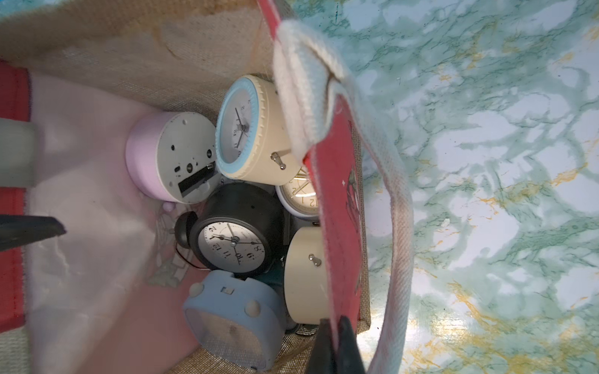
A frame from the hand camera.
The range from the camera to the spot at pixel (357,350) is 7 cm.
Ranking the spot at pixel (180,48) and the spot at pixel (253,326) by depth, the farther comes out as the spot at pixel (253,326).
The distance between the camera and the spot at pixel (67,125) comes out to 18 cm.
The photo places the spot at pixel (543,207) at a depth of 25 cm.
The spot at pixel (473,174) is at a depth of 27 cm.
